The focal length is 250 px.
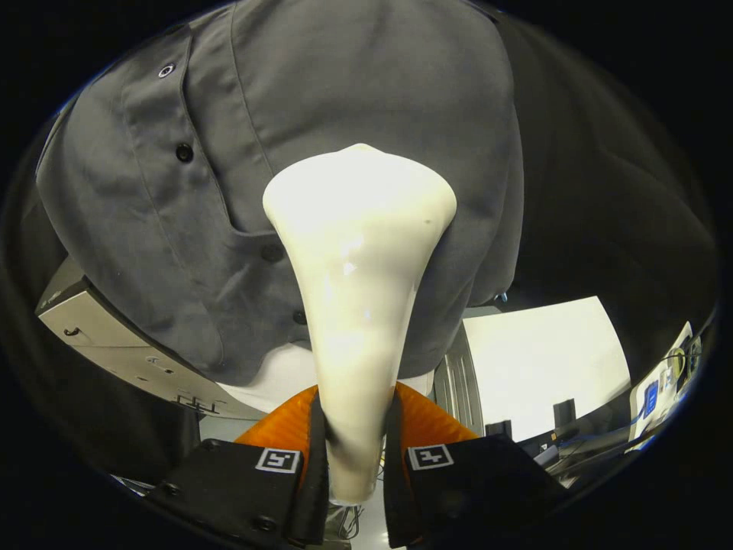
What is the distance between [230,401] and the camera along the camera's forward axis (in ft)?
1.816

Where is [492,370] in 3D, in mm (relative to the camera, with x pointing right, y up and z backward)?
(279, -233, -459)

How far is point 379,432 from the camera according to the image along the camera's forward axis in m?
0.101

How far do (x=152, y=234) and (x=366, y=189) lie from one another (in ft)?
0.585

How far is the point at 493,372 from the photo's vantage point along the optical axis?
45.6 centimetres

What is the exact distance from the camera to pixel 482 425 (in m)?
0.389

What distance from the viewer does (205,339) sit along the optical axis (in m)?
0.231

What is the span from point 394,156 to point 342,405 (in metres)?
0.147

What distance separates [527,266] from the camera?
3.034 ft

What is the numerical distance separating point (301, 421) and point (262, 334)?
16.5 centimetres

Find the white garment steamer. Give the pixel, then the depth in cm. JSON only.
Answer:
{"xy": [356, 252], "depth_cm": 11.0}

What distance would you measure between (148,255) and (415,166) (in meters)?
0.226

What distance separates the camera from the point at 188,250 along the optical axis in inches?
6.34

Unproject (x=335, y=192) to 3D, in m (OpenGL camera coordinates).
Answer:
(-0.014, 0.046, -0.114)

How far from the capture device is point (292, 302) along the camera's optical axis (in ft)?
0.660

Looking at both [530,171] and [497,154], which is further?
[530,171]

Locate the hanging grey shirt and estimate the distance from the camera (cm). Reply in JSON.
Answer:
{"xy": [288, 137], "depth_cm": 11.8}

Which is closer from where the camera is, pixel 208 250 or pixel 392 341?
pixel 392 341

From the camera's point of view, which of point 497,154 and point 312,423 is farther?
point 497,154
